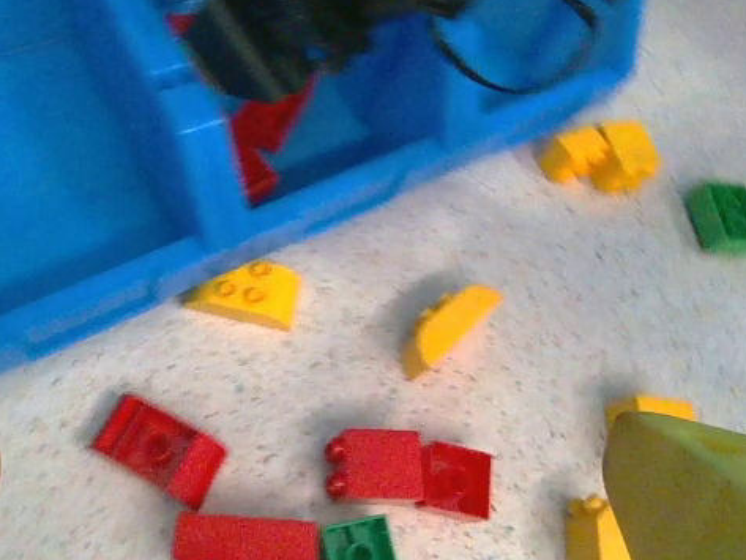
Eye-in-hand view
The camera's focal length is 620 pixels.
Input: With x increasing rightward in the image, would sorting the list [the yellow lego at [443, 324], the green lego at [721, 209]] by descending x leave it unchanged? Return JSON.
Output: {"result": "no"}
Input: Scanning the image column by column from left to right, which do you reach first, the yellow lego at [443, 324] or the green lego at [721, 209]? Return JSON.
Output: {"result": "the yellow lego"}
